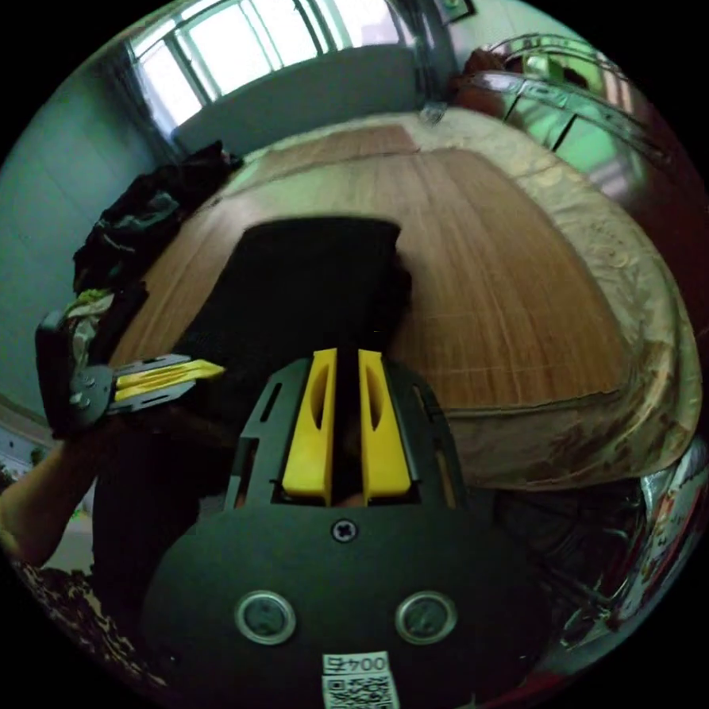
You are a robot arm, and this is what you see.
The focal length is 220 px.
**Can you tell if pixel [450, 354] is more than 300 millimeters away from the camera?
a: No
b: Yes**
a

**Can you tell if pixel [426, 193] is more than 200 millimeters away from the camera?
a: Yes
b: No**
a

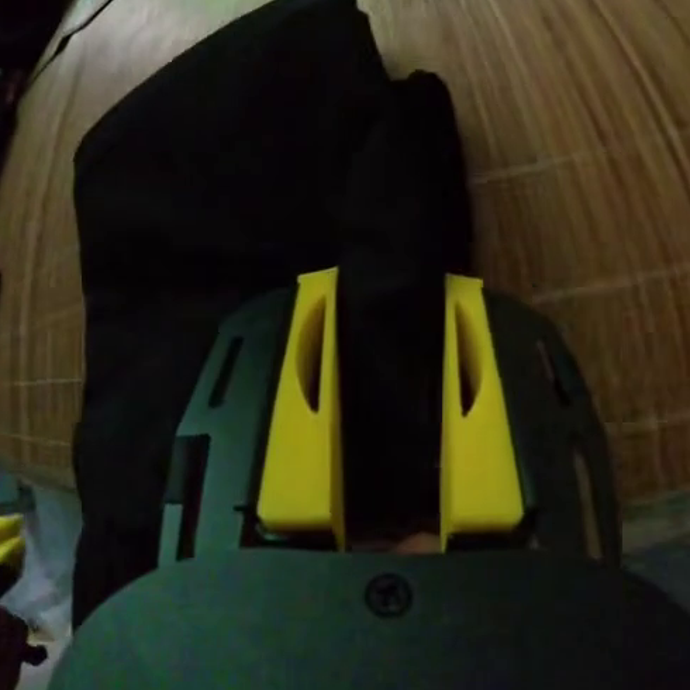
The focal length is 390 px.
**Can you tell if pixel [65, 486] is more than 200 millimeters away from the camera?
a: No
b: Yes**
b

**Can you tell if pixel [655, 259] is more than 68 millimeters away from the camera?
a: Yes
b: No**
a

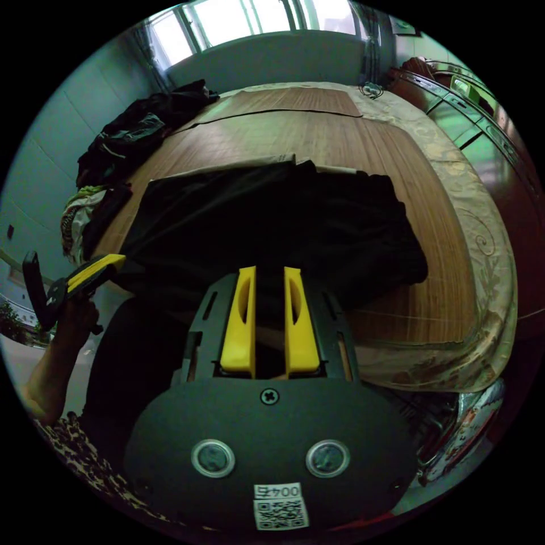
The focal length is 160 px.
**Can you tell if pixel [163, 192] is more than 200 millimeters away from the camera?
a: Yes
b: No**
a

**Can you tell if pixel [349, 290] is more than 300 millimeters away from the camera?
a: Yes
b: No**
b

